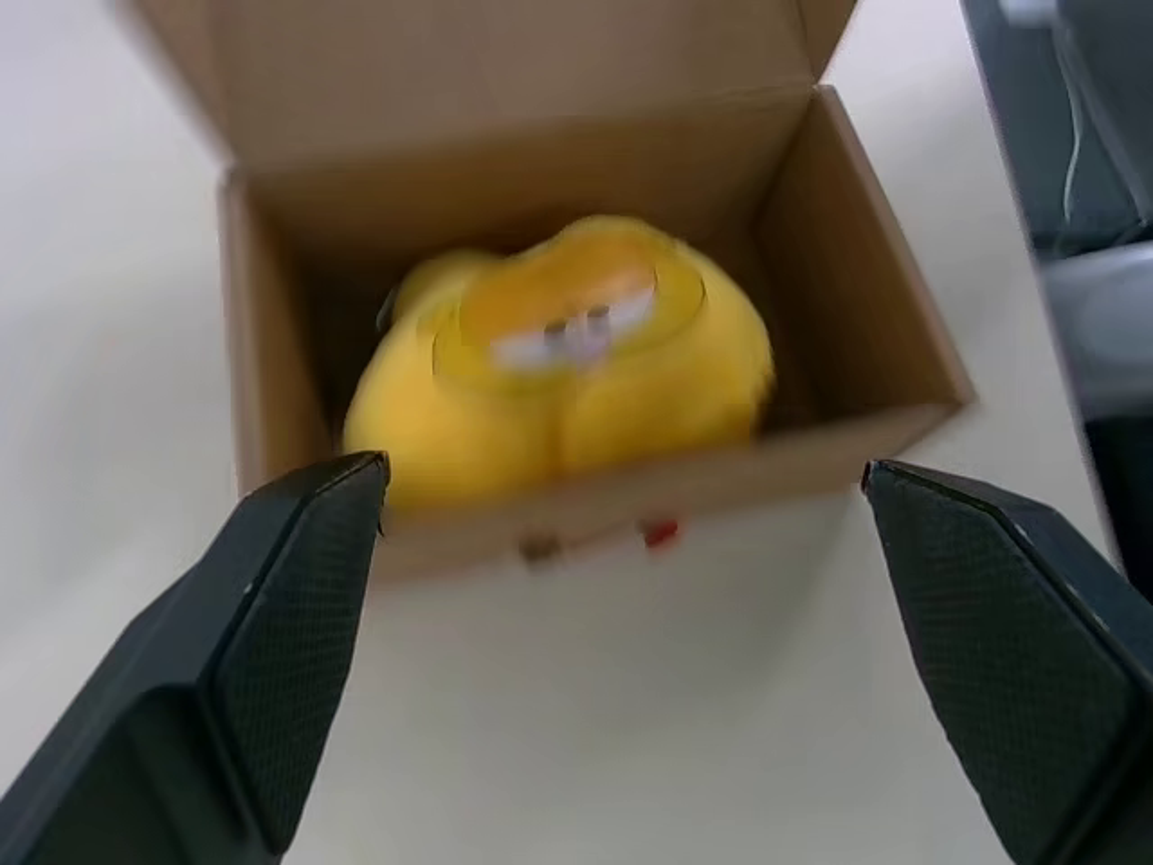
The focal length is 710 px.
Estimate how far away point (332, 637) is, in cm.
7.9
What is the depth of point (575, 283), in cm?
17.3
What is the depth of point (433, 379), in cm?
16.6
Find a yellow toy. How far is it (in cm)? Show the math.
Pixel: (586, 352)
Edge pixels: (351, 402), (753, 308)
Size in the image = sqrt((753 - 351)^2 + (402 - 308)^2) = 413 px
Actual size: about 10.3 cm
Distance from the camera = focal length * actual size / size in the image = 710 * 10.3 / 413 = 17.7 cm
